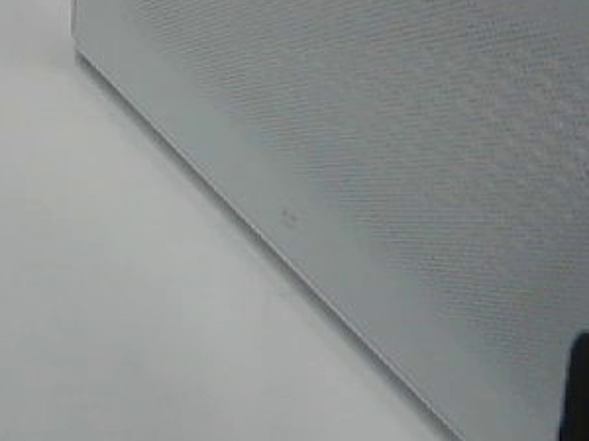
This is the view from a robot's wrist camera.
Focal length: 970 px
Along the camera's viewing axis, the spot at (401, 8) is 32 cm out.
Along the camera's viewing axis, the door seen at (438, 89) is 32 cm out.
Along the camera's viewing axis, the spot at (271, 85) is 39 cm out.
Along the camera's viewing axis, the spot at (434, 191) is 35 cm out.
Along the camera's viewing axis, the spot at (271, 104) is 40 cm out.
